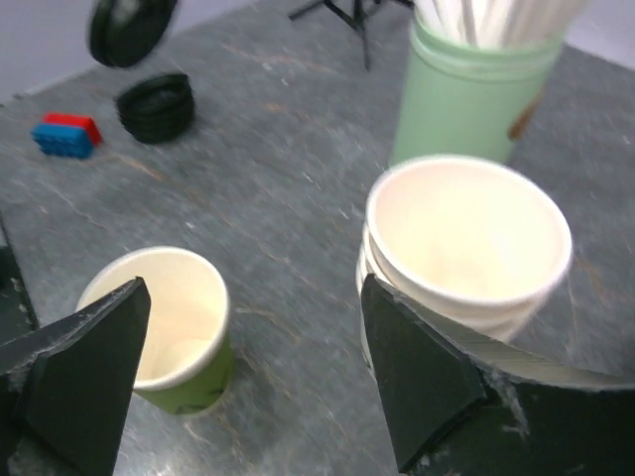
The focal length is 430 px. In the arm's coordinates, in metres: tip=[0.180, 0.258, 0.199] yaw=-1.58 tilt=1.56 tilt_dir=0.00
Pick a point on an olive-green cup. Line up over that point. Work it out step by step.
Olive-green cup: pixel (472, 86)
Going straight down, the gripper lands at: (285, 435)
Error right in the picture ≈ 0.151 m
Error up in the picture ≈ 0.202 m
Picture right, in the arm's axes = (cos(yaw), sin(yaw)) = (cos(-1.58), sin(-1.58)) = (-0.009, -1.000)
Picture up, in the arm's axes = (-sin(yaw), cos(yaw)) = (1.000, -0.009)
Move = error right × picture right + error up × picture up = 0.151 × (-0.009, -1.000) + 0.202 × (1.000, -0.009) = (0.201, -0.153) m
Goal = tip + move = (0.180, 0.258) + (0.201, -0.153) = (0.381, 0.105) m
Distance to move = √(0.201² + (-0.153)²) = 0.253 m
Lined up already (within 0.02 m)? 0.253 ≥ 0.02, so no
